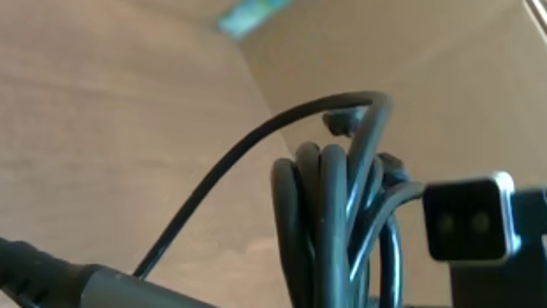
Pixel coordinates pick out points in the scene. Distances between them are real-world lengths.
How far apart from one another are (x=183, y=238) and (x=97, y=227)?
11.1cm

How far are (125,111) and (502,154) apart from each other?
0.506 meters

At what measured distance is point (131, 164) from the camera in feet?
2.032

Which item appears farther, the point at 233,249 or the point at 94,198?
the point at 233,249

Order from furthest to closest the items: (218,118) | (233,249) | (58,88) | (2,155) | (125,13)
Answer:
(218,118), (125,13), (233,249), (58,88), (2,155)

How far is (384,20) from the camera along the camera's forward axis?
880 mm

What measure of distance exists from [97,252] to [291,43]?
1.811ft

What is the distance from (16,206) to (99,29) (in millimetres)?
291

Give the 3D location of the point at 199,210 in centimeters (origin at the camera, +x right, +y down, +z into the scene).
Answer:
(-8.3, 6.5, 67.0)

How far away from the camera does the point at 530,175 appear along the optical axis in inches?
30.18

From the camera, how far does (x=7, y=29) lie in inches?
22.84

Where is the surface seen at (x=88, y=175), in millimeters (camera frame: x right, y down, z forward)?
(-173, 21, 563)

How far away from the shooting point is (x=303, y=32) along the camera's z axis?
95.2cm

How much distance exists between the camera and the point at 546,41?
76.1cm

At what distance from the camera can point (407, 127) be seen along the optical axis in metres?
0.856

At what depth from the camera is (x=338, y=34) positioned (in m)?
0.918

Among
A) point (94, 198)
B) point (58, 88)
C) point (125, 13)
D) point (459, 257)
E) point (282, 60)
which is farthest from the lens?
point (282, 60)

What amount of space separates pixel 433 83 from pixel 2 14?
56.1 cm

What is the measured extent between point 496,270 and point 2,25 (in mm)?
512

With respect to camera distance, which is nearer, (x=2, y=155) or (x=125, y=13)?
(x=2, y=155)

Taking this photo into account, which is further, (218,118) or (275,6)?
(275,6)

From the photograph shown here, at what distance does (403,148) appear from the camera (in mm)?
858

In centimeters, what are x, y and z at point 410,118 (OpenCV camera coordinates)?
(20.9, -5.3, 85.4)
